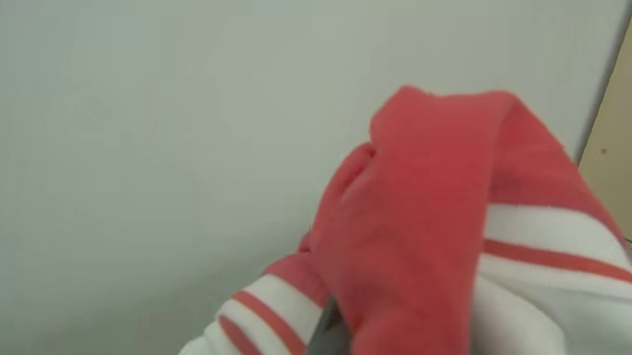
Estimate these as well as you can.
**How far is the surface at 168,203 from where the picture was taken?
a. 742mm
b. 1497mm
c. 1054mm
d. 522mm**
d

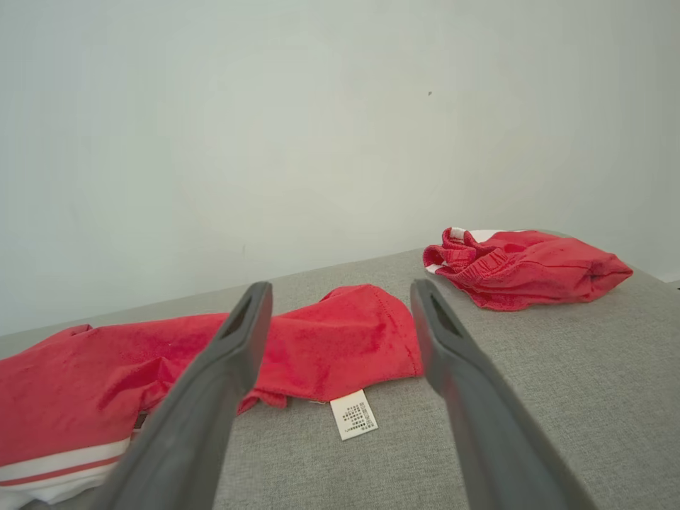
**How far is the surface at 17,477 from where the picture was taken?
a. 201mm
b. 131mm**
a

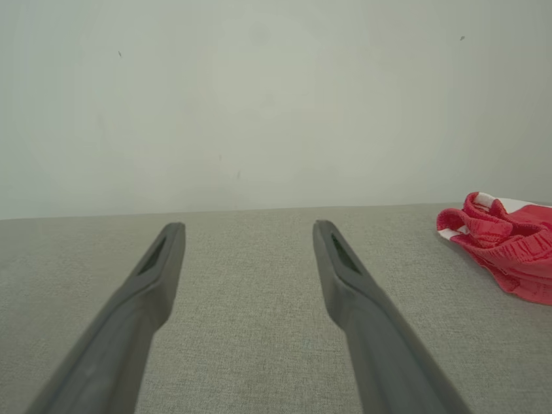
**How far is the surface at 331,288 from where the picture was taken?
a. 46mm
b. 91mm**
b

